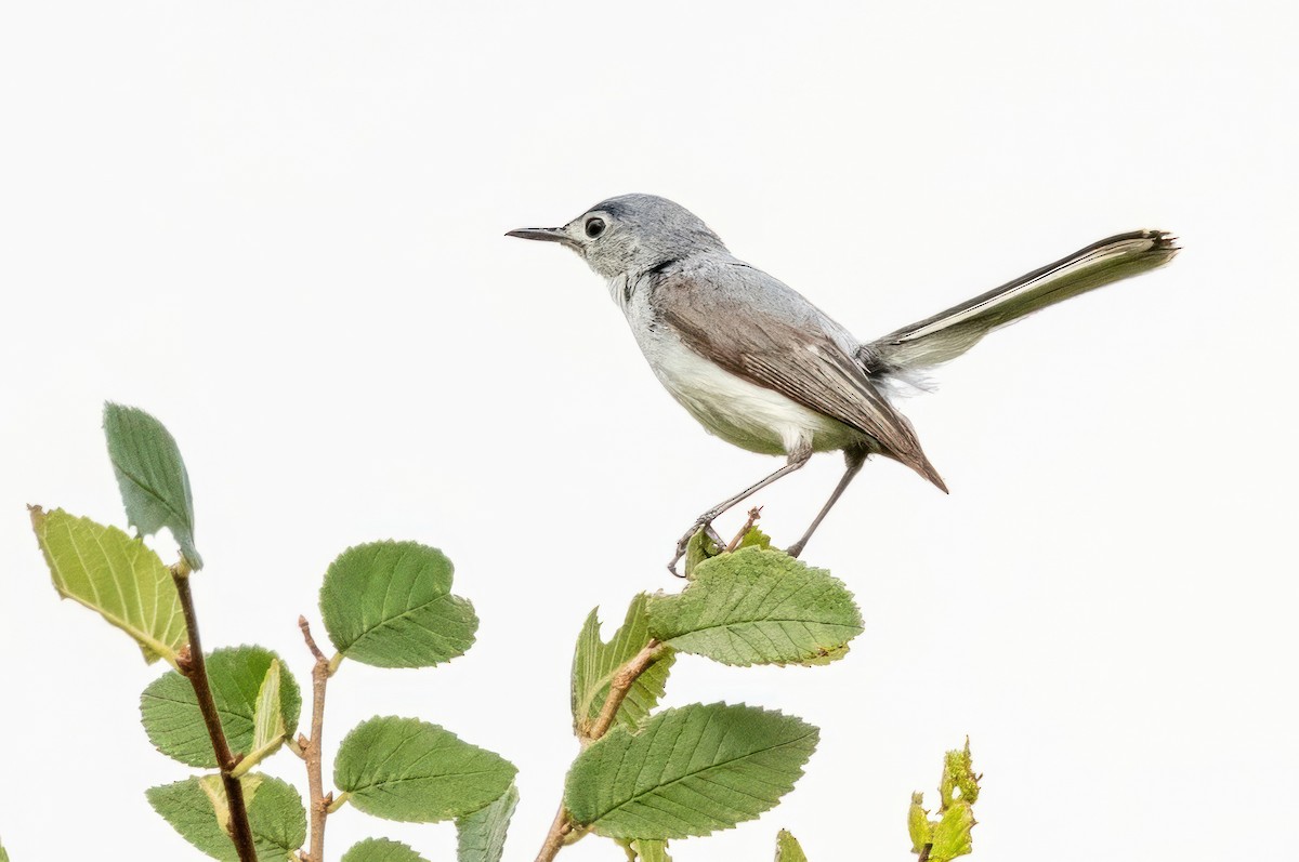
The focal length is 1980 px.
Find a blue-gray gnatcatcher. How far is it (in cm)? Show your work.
Location: (792, 341)
Edge pixels: (512, 231), (1171, 257)
Apparent span = sqrt((1171 - 512)^2 + (257 - 231)^2) = 660 px
Actual span: about 9.8 cm
Depth = focal length * actual span / apparent span = 1980 * 9.8 / 660 = 29.4 cm
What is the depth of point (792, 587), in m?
0.185
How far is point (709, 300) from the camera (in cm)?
30.2
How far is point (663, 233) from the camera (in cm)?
33.1
